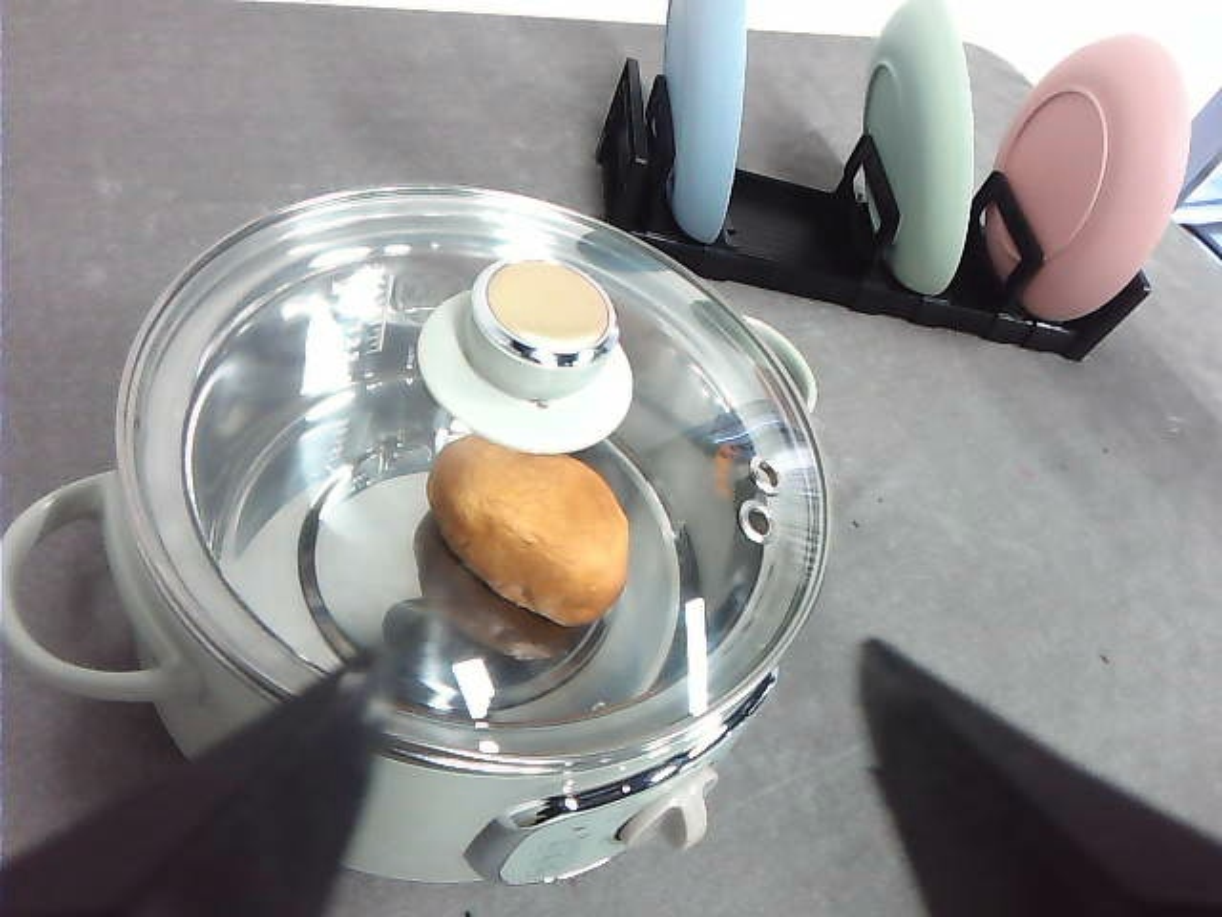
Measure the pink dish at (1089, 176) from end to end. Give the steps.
Real size ≈ 17.1 cm
Edges: (1078, 50), (1117, 293)
Apparent size = √((1117 − 1078)² + (293 − 50)²) = 246 px
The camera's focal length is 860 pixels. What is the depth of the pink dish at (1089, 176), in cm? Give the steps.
Distance from the camera = focal length × real size / apparent size = 860 × 17.1 / 246 = 59.8 cm
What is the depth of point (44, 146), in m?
0.51
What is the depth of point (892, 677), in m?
0.11
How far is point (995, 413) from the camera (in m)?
0.64
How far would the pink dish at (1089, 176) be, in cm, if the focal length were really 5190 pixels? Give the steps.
Distance from the camera = focal length × real size / apparent size = 5190 × 17.1 / 246 = 360.8 cm
